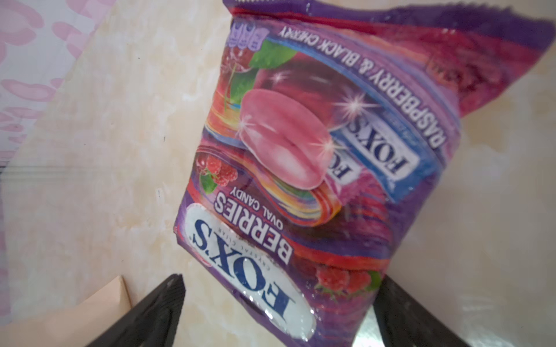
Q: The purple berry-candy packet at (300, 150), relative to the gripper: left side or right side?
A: Right.
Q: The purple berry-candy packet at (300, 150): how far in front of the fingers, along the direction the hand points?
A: 15 millimetres in the pointing direction.
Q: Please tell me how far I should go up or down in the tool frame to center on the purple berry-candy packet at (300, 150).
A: The gripper should go 59 millimetres up.
